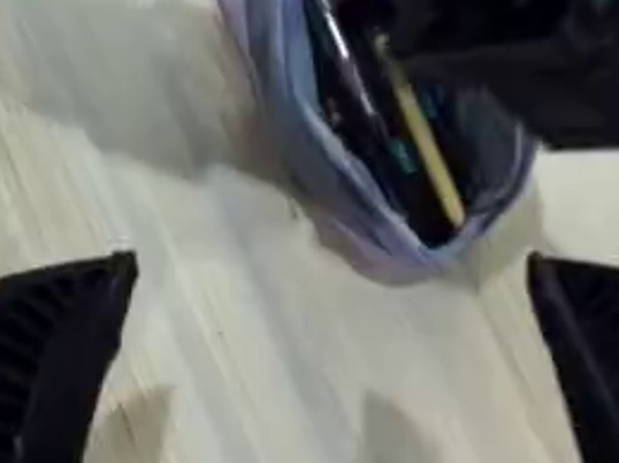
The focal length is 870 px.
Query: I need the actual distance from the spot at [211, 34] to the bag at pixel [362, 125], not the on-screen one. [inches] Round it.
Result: 4 inches.
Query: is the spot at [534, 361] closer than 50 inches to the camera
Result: Yes.
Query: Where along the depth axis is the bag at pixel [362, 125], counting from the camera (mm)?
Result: 466 millimeters.
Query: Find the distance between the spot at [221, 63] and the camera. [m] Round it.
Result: 0.49 meters.
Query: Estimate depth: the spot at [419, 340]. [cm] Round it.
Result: 48 centimeters.
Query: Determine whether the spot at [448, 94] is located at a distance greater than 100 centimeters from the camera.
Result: No.
